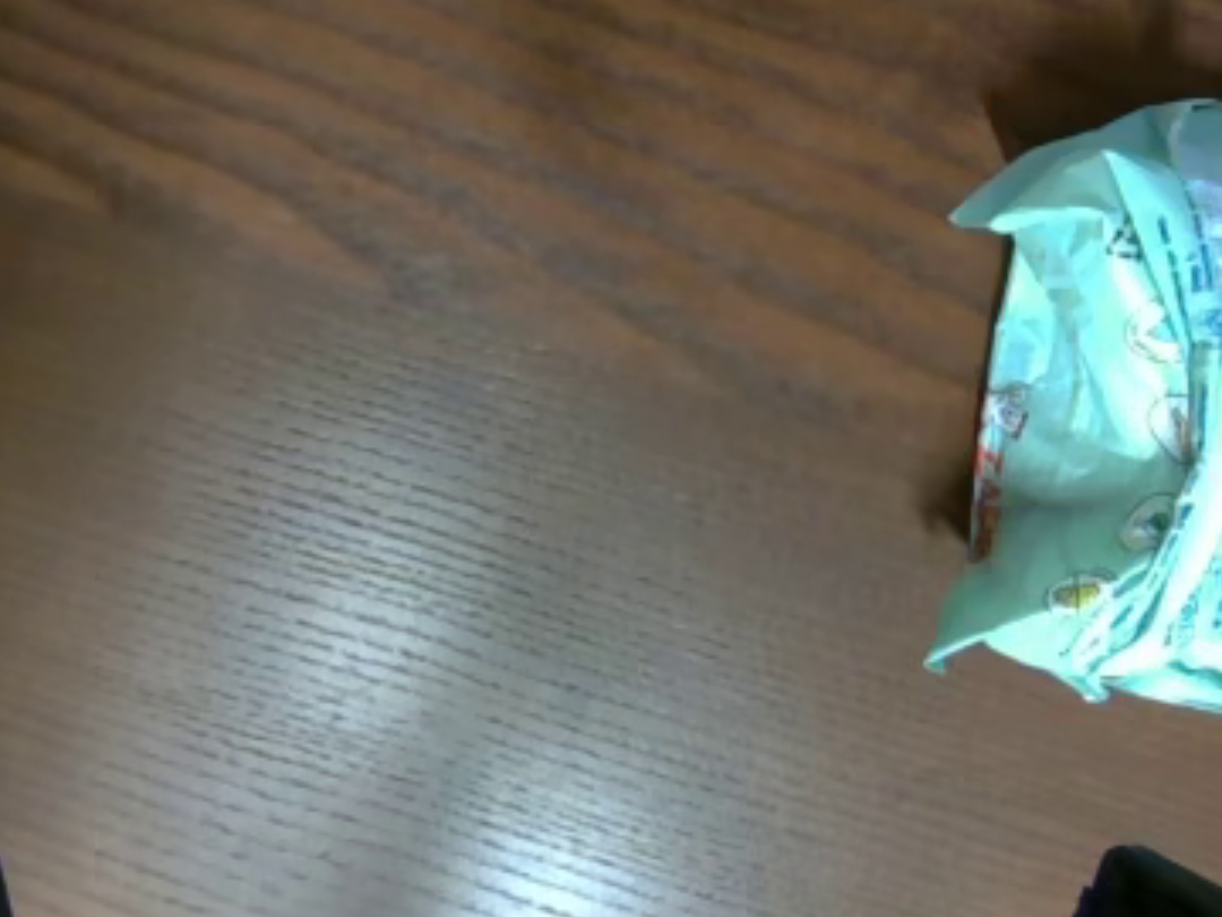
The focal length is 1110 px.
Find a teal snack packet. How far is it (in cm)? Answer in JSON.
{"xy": [1176, 215], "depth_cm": 18.2}
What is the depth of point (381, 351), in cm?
23.8
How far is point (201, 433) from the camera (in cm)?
24.6
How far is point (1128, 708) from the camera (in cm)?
25.1
